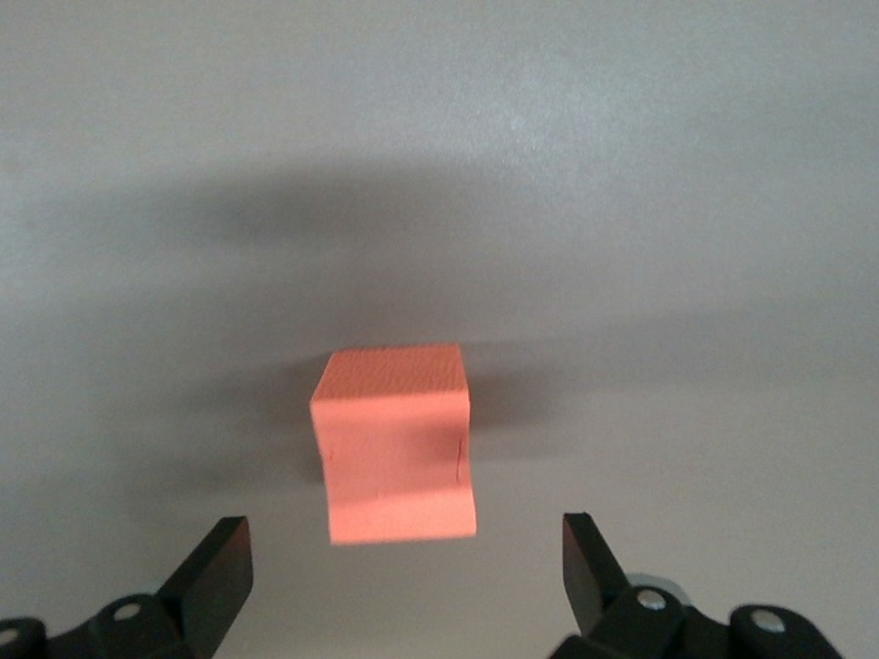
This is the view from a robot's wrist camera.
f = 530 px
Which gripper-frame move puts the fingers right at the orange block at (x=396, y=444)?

Left: 0.7 centimetres, up: 1.1 centimetres, forward: 4.5 centimetres

